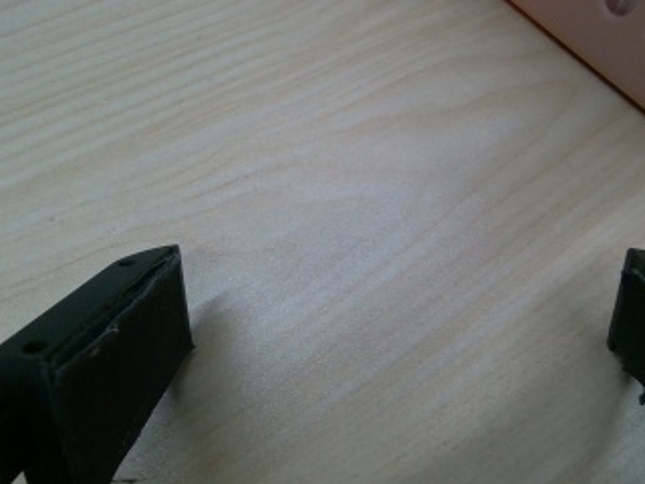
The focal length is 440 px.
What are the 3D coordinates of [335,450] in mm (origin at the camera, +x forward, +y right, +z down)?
(104, 3, 50)

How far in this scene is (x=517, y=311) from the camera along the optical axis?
0.378 ft

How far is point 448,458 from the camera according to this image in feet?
0.332

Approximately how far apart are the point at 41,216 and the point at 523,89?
0.160 meters

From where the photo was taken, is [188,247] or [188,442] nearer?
[188,442]

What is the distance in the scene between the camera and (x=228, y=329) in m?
0.118

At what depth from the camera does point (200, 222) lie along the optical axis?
0.132 m

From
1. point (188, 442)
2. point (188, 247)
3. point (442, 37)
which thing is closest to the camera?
point (188, 442)

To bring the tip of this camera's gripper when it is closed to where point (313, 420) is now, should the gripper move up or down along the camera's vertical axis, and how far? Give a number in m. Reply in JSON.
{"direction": "down", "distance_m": 0.036}

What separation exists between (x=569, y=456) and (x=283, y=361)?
7.4cm

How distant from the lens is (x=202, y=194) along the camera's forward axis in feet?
0.449

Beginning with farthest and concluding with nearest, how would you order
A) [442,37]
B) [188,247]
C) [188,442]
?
[442,37]
[188,247]
[188,442]

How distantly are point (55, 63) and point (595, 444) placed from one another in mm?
207

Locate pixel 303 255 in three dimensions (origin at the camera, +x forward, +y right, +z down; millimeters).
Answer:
(126, -5, 4)

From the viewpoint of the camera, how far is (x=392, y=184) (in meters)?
0.135

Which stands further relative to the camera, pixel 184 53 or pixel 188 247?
pixel 184 53

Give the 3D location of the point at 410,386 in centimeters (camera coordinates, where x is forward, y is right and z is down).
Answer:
(10.9, 2.2, 3.6)

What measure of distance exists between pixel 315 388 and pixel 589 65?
0.484 feet

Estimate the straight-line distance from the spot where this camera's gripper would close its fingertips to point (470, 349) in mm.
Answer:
29

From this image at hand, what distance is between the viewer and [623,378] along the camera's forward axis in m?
0.106

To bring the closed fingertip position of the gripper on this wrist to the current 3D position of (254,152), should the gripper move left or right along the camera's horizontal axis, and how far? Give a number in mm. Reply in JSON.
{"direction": "left", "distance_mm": 40}

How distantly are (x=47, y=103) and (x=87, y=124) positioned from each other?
18 millimetres

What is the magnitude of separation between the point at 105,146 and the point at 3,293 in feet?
0.171

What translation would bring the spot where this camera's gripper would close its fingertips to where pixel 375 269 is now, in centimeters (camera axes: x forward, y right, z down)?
(1.1, -0.4, 0.0)

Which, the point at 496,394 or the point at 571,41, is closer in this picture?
the point at 496,394

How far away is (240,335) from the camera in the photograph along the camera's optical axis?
0.117m

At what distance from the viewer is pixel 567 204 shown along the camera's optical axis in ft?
0.421
